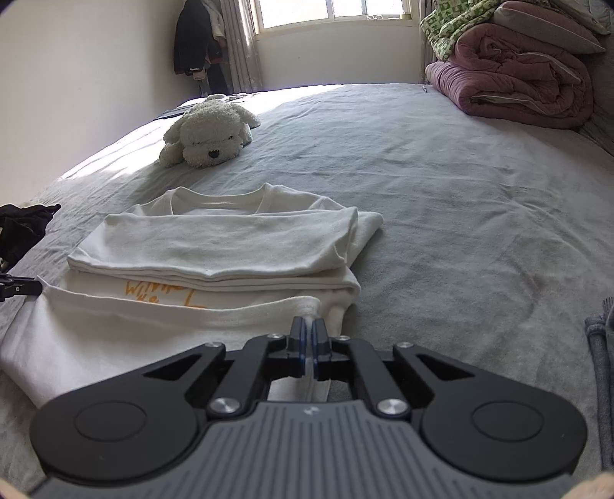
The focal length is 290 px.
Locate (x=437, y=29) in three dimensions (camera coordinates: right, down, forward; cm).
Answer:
(49.3, -86.2, 75.2)

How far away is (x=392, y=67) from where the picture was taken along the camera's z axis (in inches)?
75.55

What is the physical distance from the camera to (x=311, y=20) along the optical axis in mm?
1874

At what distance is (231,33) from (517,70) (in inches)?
93.12

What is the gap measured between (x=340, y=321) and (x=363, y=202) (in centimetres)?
17.7

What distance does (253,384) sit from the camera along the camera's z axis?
6.6cm

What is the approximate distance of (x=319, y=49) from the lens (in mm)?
2005

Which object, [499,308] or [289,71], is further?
[289,71]

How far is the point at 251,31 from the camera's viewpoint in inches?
77.21

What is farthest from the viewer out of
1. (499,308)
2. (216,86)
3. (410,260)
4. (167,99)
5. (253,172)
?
(216,86)

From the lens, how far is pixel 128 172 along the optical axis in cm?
58.4

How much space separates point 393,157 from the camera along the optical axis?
1.386 ft

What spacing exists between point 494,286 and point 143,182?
23.74 inches

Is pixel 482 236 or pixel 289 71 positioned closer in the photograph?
pixel 482 236

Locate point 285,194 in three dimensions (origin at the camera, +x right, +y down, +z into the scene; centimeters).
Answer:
(-2.6, -6.7, 31.5)

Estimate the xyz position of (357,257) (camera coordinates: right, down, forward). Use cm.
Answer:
(4.3, 0.3, 24.7)

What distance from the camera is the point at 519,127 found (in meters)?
0.541

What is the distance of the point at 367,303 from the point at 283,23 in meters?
2.829

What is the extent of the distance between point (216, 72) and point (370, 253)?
2.734 m

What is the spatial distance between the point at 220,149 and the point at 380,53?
2155mm

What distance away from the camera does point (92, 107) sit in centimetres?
137.4

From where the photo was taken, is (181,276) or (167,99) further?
(167,99)

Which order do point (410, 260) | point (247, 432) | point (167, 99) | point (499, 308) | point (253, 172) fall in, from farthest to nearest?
point (167, 99), point (253, 172), point (410, 260), point (499, 308), point (247, 432)
